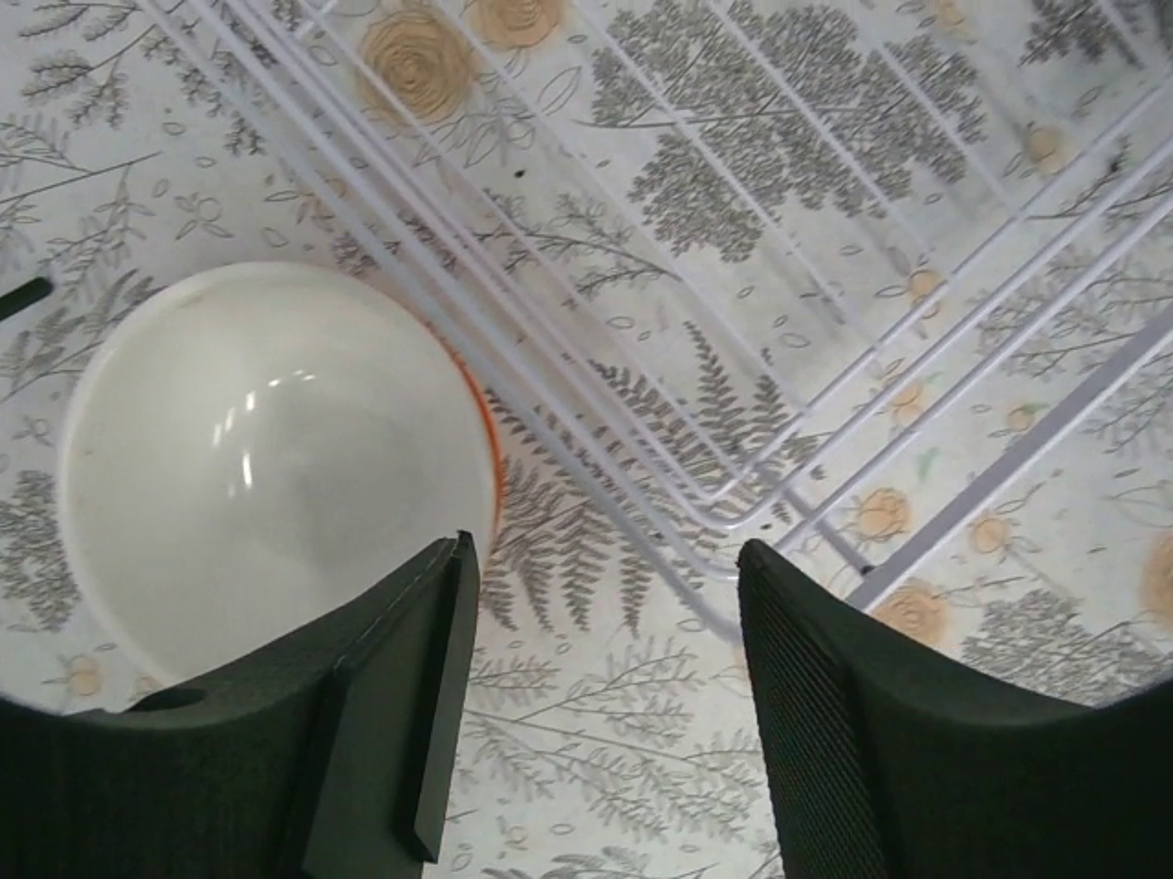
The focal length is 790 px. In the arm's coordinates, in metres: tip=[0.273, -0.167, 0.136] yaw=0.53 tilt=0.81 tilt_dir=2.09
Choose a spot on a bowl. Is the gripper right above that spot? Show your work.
Bowl: pixel (277, 447)
Spot straight below the gripper: (601, 477)
Offset right in the picture ~ -0.110 m
Offset up in the picture ~ 0.010 m
Picture right, in the arm's axes = (cos(yaw), sin(yaw)) = (cos(0.53), sin(0.53)) = (0.863, 0.506)
Picture up, in the arm's axes = (-sin(yaw), cos(yaw)) = (-0.506, 0.863)
Move = offset right * picture right + offset up * picture up = -0.110 * (0.863, 0.506) + 0.010 * (-0.506, 0.863) = (-0.100, -0.047) m
Goal = tip + move = (0.273, -0.167) + (-0.100, -0.047) = (0.173, -0.214) m
Distance to move = sqrt((-0.100)**2 + (-0.047)**2) = 0.110 m
Lined up (within 0.02 m)? 0.110 >= 0.02, so no
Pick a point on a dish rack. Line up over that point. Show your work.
Dish rack: pixel (855, 242)
Spot straight below the gripper: (601, 477)
Offset right in the picture ~ 0.086 m
Offset up in the picture ~ 0.081 m
Picture right, in the arm's axes = (cos(yaw), sin(yaw)) = (cos(0.53), sin(0.53)) = (0.863, 0.506)
Picture up, in the arm's axes = (-sin(yaw), cos(yaw)) = (-0.506, 0.863)
Move = offset right * picture right + offset up * picture up = 0.086 * (0.863, 0.506) + 0.081 * (-0.506, 0.863) = (0.033, 0.113) m
Goal = tip + move = (0.273, -0.167) + (0.033, 0.113) = (0.306, -0.054) m
Distance to move = sqrt(0.033**2 + 0.113**2) = 0.118 m
Already lined up (within 0.02 m)? 0.118 >= 0.02, so no
